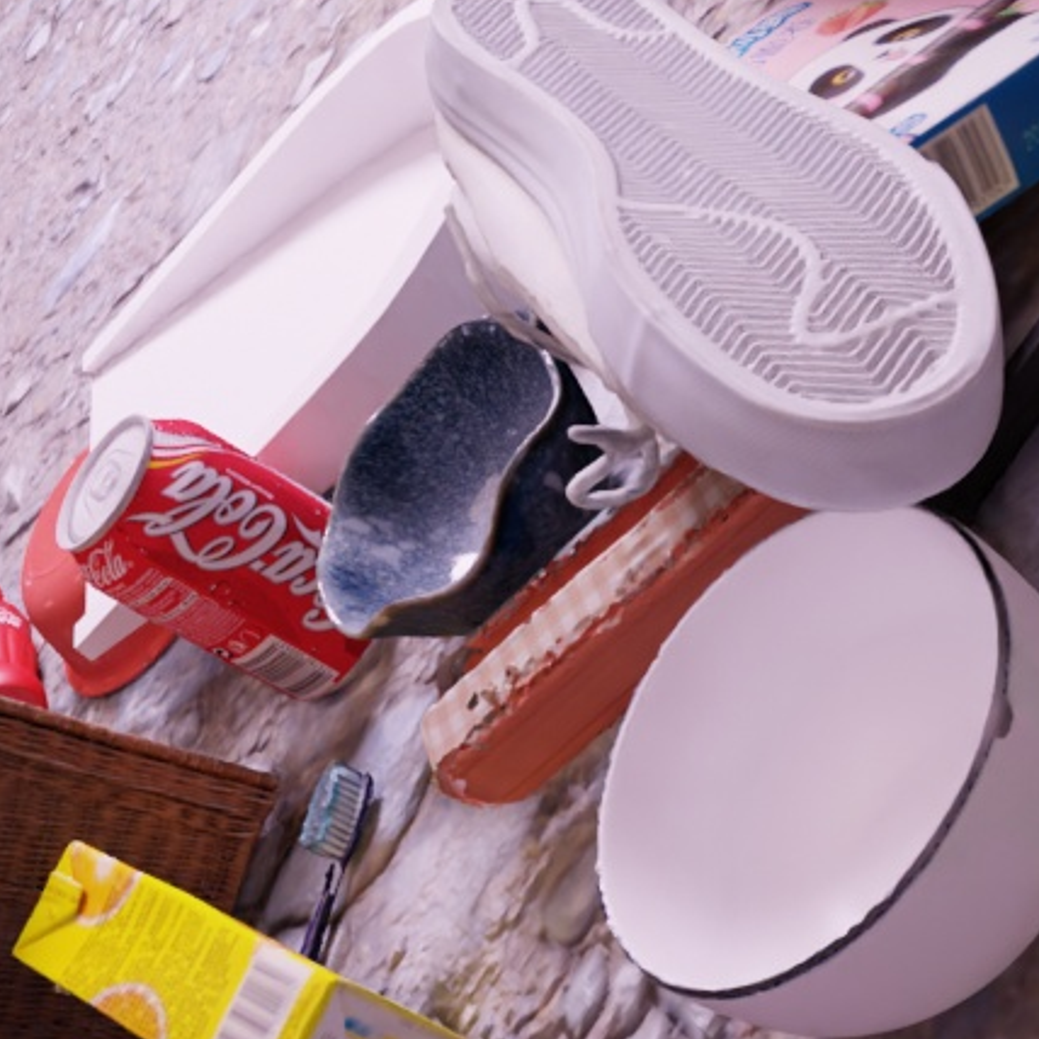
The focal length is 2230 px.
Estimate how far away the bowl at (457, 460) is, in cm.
67.7
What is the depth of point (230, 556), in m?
0.711
